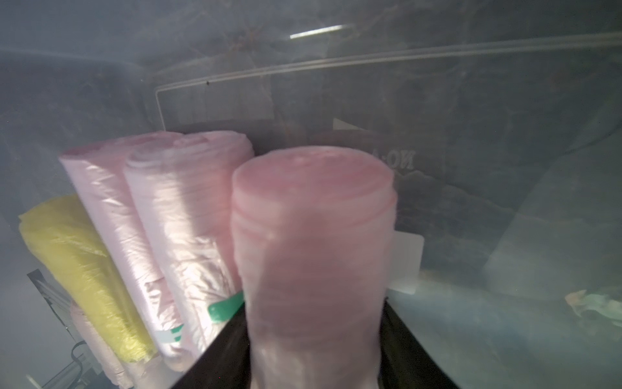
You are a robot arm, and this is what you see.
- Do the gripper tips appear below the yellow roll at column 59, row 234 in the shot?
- yes
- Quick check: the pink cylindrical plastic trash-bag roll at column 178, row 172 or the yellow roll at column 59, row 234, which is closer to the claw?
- the pink cylindrical plastic trash-bag roll
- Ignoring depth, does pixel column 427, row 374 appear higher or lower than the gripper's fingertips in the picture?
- lower
